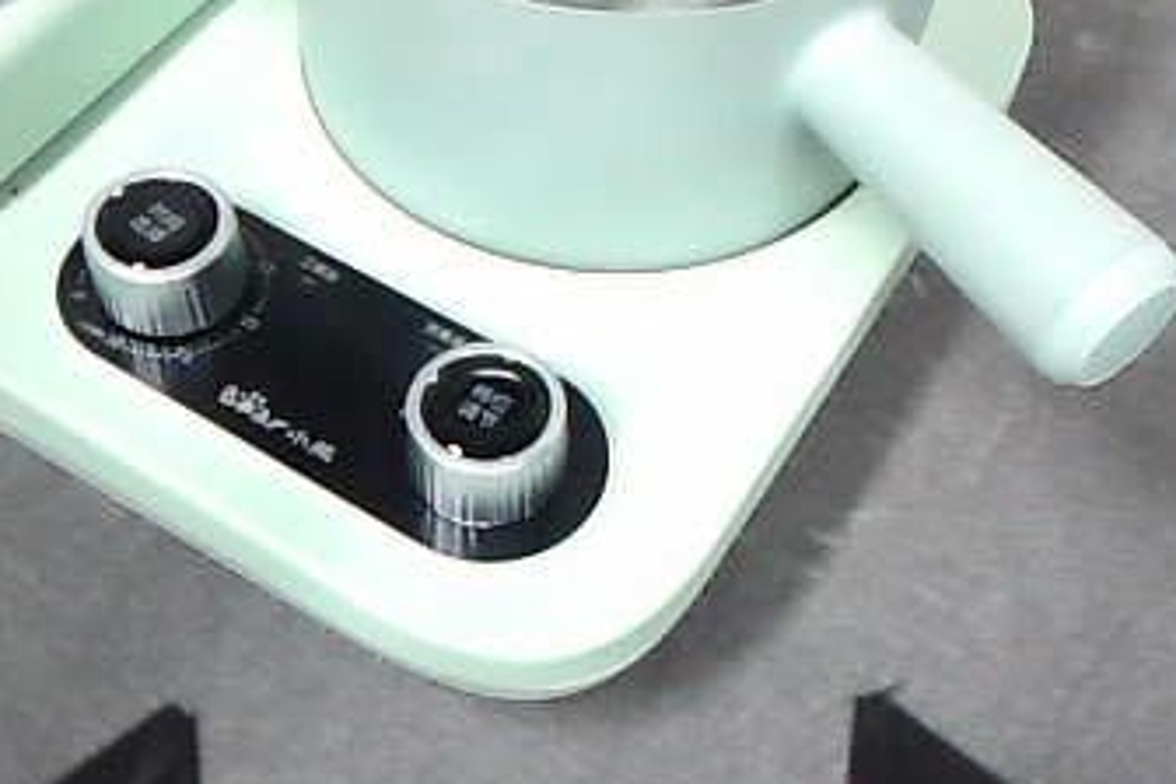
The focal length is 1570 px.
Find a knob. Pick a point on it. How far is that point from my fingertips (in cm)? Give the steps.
Where the fingertips would meet: at (534, 755), depth ≈ 12.3 cm
Knob: at (488, 418), depth ≈ 31.7 cm
Forward = object depth − fingertip depth = 31.7 − 12.3 = 19.4 cm
Right of the fingertips ≈ -0.8 cm
Down from the fingertips ≈ -2.1 cm
Straight-line distance = √(forward² + right² + down²) = √(19.4² + (-0.8)² + (-2.1)²) = 19.5 cm
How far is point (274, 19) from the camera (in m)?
0.405
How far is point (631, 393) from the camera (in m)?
0.343
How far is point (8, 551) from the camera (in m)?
0.380
